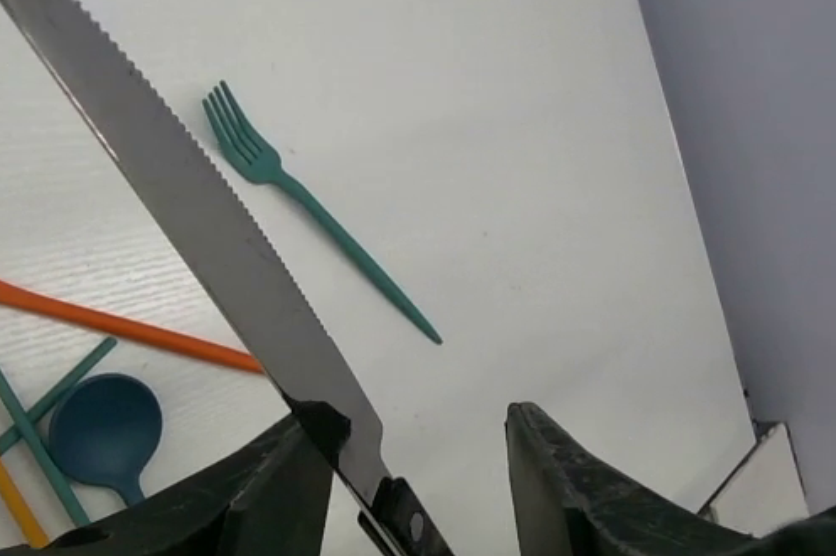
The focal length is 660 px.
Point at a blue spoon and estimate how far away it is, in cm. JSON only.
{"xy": [108, 420], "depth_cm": 24.8}
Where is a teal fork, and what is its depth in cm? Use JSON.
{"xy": [255, 159], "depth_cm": 31.3}
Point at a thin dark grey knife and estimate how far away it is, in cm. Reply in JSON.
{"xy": [329, 406], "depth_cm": 12.4}
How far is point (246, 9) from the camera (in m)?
0.324
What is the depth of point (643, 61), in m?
0.597
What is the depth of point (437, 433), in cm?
37.3
